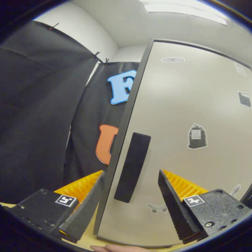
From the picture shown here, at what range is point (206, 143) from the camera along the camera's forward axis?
0.526ft

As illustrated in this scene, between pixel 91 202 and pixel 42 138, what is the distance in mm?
849

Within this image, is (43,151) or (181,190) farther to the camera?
(43,151)

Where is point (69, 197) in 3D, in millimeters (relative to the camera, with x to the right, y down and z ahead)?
(-45, 63, 63)

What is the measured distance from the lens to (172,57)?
0.779 ft

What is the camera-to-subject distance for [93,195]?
0.086 meters

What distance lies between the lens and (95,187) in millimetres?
96

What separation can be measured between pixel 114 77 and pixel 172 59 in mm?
966

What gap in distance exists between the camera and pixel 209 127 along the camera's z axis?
166mm

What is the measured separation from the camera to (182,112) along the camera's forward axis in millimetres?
191

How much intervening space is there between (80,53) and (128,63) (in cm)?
59.2

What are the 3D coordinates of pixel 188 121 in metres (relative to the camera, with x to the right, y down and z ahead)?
(0.114, -0.011, 0.184)

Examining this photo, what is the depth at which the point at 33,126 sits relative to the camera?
2.092 ft

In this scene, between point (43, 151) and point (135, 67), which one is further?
point (135, 67)

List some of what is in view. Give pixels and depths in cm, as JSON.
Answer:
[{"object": "tall beige cabinet door", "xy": [186, 140], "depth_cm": 17.6}]

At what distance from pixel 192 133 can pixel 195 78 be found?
0.148 meters

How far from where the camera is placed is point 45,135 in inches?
27.73

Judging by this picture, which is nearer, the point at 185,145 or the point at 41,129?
the point at 185,145
